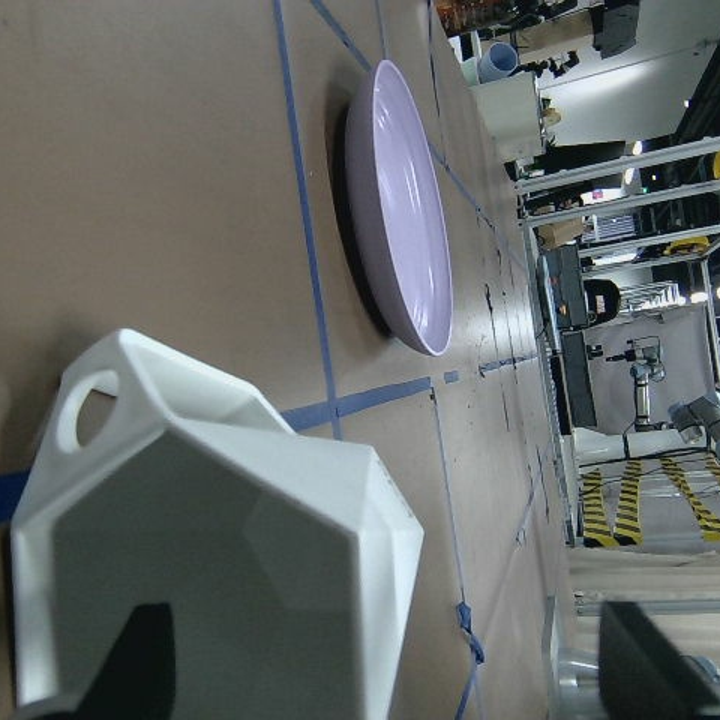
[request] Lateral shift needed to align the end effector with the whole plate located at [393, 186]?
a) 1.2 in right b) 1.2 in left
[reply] a
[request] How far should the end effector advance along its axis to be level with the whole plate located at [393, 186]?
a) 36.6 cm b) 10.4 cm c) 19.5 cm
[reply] a
